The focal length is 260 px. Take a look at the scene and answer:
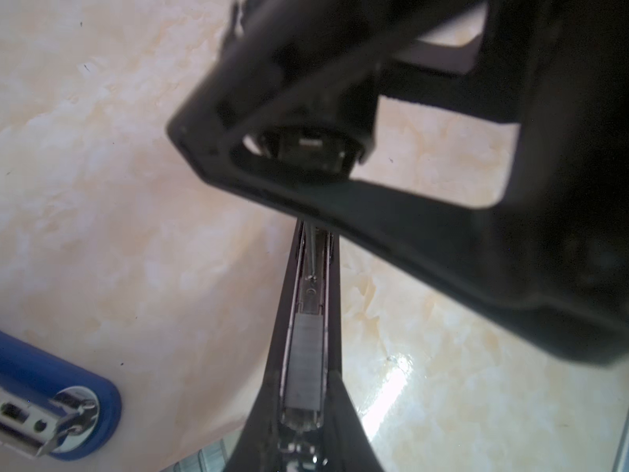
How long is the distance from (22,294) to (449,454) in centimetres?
28.9

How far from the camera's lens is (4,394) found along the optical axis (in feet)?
0.391

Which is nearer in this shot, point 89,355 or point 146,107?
point 89,355

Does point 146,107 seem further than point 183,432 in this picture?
Yes

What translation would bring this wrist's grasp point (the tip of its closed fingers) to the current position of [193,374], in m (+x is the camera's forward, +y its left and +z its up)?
(0.068, 0.070, -0.030)

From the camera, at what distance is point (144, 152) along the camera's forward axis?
0.653 ft

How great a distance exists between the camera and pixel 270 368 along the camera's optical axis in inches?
3.07

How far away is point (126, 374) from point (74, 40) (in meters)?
0.261

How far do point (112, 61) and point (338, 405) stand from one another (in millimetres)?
297

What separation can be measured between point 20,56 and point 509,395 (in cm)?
45.4

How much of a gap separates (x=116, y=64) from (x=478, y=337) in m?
0.363

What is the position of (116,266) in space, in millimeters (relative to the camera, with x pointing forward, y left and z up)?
(171, 133, -19)

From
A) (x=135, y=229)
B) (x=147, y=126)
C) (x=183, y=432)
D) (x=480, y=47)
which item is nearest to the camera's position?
(x=480, y=47)

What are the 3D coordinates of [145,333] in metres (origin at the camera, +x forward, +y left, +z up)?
(0.163, 0.108, -0.058)

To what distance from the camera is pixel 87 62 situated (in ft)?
0.699

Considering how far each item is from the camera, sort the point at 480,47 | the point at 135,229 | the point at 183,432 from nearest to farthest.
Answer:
1. the point at 480,47
2. the point at 183,432
3. the point at 135,229

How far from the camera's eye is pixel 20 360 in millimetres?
139

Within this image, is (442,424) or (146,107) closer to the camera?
(442,424)

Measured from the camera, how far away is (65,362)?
14.8cm

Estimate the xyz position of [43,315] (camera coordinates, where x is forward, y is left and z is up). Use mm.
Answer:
(154, 167, -46)

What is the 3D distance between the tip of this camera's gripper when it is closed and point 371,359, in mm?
108

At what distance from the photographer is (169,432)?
0.150 metres

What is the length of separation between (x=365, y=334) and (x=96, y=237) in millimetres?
197

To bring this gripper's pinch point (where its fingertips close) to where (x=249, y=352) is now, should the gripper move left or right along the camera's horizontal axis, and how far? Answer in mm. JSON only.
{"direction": "left", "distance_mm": 38}

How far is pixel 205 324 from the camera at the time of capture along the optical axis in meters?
0.172

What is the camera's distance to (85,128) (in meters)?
0.195

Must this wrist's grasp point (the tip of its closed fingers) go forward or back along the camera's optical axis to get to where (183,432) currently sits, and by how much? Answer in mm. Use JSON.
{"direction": "forward", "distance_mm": 58}
